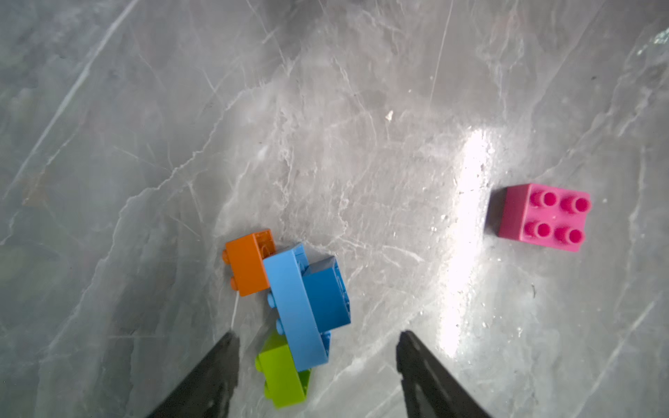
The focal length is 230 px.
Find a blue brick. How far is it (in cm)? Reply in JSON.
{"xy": [286, 264], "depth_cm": 13.5}
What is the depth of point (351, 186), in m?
0.162
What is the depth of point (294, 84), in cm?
16.7
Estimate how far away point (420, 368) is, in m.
0.076
